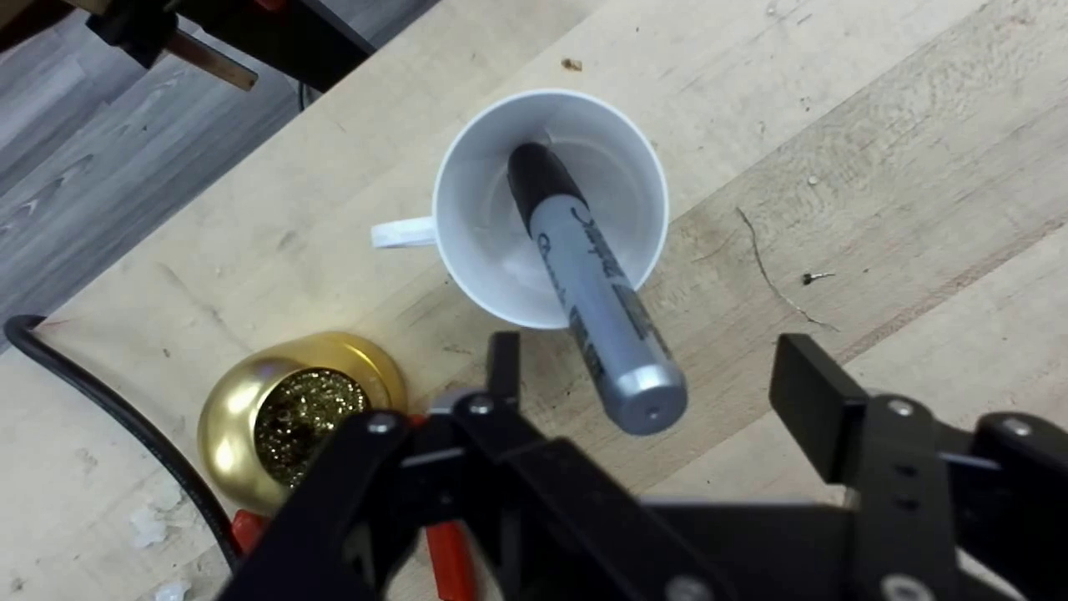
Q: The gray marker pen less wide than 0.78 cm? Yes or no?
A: No
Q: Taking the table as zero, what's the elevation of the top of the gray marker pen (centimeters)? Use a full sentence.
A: Measured up from the table, the highest point of the gray marker pen is at 13.3 cm.
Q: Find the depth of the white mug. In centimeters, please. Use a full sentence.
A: The white mug is at a depth of 22.4 cm.
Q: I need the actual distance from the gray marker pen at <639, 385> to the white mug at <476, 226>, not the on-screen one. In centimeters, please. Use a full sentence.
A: The vector from the gray marker pen at <639, 385> to the white mug at <476, 226> has a length of 10.7 cm.
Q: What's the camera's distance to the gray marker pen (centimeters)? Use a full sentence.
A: From the lens, the gray marker pen is about 13.9 cm away.
